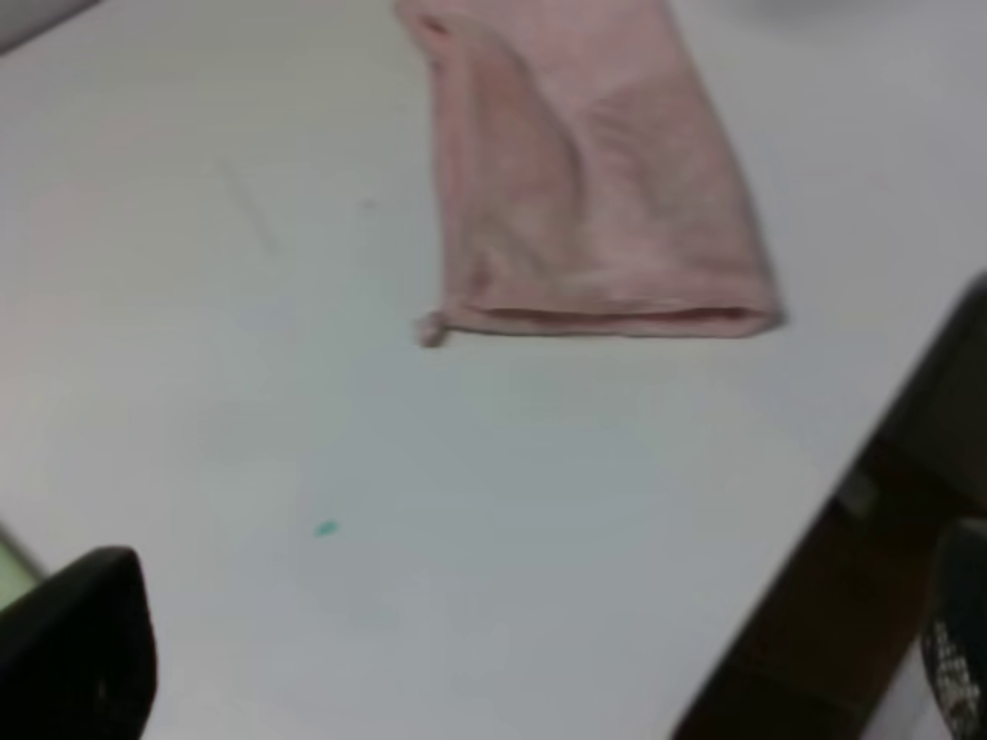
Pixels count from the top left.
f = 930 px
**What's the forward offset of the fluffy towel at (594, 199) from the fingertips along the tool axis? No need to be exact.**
Approximately 0.41 meters.

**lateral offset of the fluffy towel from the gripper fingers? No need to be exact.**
Right by 0.05 meters.

